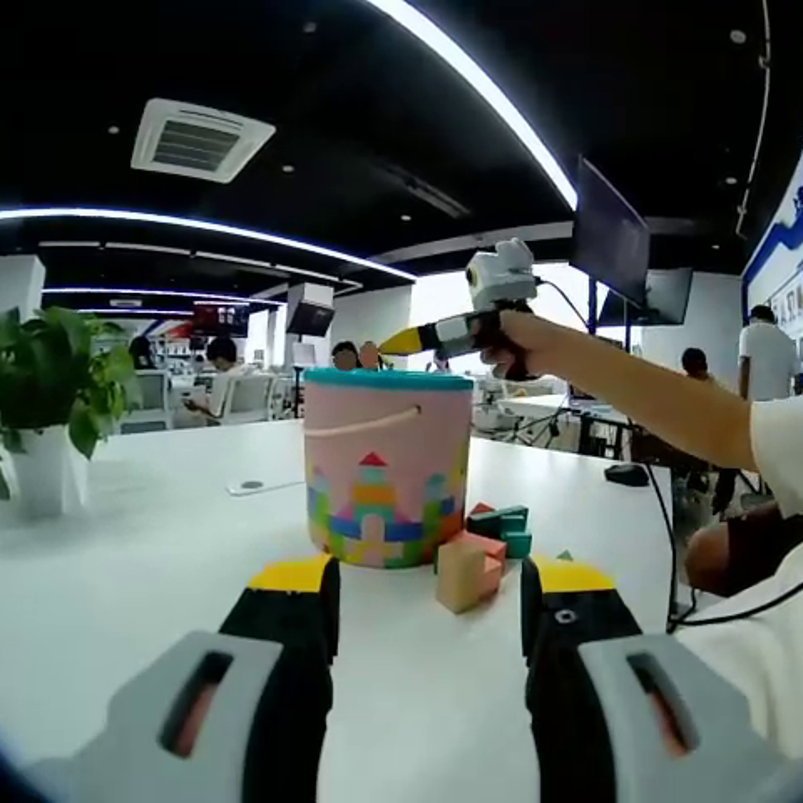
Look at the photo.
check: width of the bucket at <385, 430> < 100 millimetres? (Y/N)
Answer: N.
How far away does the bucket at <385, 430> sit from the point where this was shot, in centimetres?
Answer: 32.5
